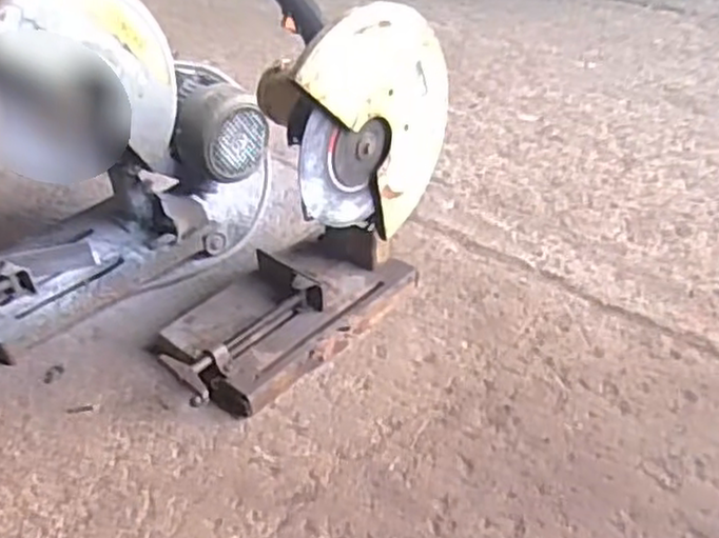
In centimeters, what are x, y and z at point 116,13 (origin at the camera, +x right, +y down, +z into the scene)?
(-42.1, -44.0, 129.8)

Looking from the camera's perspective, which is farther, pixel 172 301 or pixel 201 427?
pixel 172 301

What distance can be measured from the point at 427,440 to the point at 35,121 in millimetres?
877

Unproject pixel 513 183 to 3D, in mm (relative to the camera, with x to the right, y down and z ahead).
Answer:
(356, -197, 1812)

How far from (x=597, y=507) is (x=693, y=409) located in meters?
0.252

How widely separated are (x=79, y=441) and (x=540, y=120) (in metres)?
1.460

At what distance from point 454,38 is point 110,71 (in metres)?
1.594

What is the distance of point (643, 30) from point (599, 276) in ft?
4.875

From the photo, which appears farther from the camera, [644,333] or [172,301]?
[172,301]

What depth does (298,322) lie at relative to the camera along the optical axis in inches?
53.04

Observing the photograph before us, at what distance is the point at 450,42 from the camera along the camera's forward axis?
261.9cm

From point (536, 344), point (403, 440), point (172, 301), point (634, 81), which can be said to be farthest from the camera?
point (634, 81)

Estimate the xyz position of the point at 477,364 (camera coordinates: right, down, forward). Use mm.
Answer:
(200, 168, 1318)

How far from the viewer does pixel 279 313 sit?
1.351 meters

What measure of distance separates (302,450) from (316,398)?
107 millimetres

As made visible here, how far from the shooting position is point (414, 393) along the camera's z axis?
4.166ft

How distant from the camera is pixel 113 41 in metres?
1.307

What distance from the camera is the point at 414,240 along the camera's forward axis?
1.606m

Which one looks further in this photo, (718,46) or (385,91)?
(718,46)

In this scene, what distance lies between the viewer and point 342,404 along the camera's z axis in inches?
49.22

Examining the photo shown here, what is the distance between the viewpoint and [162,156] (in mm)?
1441

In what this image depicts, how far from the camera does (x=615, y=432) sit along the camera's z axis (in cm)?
118.0

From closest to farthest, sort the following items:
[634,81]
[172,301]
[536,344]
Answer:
[536,344] < [172,301] < [634,81]
